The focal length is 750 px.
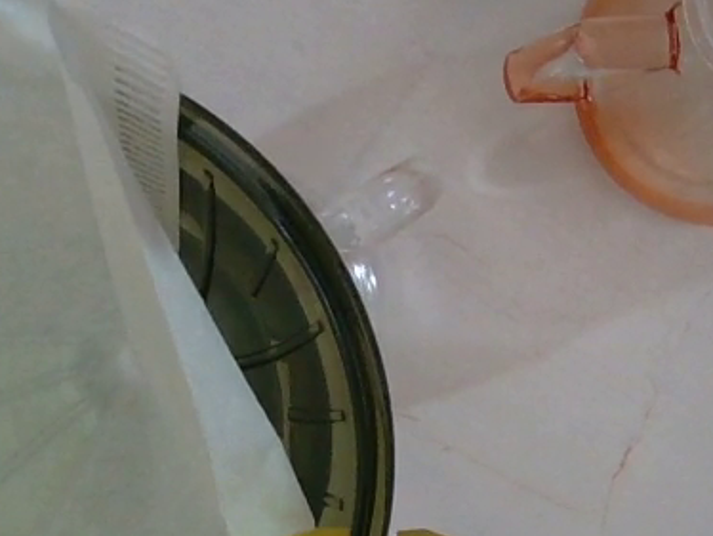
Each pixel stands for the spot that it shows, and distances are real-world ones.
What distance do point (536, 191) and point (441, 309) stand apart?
0.175 ft

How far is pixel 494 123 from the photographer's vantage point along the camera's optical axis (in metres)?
0.263

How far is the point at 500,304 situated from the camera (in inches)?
10.44

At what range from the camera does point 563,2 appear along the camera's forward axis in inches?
10.30

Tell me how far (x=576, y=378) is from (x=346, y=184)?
108mm

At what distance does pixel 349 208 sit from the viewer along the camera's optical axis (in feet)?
0.864

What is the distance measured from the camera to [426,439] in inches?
10.49

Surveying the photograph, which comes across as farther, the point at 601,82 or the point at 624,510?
the point at 624,510

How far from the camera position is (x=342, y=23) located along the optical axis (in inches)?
10.28

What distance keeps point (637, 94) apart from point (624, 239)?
6.8cm

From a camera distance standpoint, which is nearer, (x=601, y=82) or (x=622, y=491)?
(x=601, y=82)

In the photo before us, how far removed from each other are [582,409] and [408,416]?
0.206 feet

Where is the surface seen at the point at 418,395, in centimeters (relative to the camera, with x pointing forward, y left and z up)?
(26.5, -2.2, -4.6)

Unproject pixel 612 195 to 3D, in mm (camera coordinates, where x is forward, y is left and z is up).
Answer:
(264, -91, 25)

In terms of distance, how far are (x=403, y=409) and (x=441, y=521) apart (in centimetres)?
4.4

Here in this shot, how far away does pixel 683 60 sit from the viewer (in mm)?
194

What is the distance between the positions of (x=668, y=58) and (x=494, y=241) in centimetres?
9.0

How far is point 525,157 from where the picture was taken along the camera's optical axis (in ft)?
0.864

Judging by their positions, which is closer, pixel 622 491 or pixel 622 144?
pixel 622 144

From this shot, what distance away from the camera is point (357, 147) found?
0.862 ft

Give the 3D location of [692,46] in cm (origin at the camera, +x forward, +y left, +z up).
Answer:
(19.1, -8.6, 5.6)
